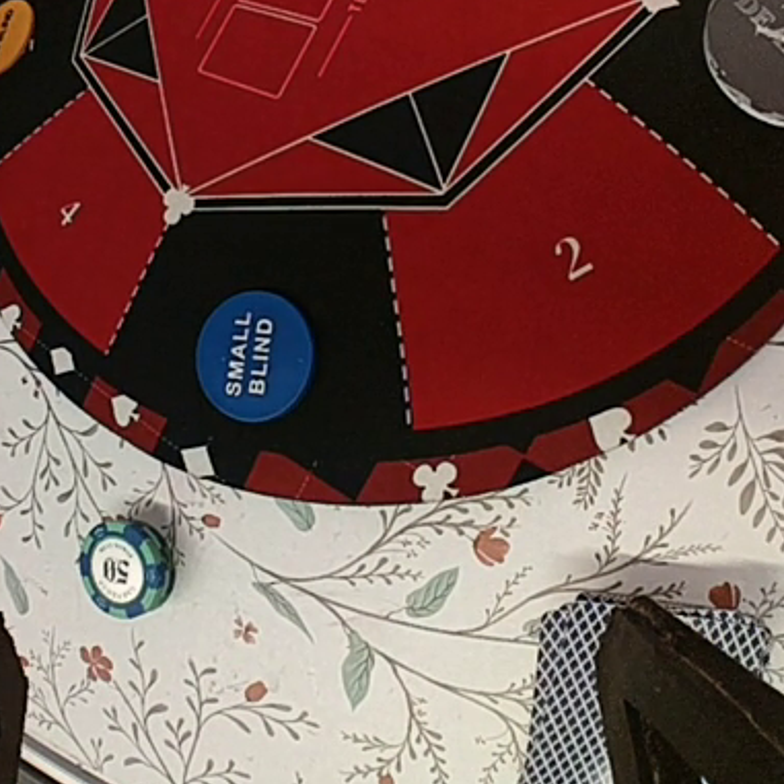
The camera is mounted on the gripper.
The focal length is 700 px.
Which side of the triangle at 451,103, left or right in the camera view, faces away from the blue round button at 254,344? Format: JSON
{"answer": "right"}
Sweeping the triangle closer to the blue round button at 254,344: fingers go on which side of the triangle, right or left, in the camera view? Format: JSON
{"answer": "right"}
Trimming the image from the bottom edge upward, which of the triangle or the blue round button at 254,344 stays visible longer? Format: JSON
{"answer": "the triangle"}
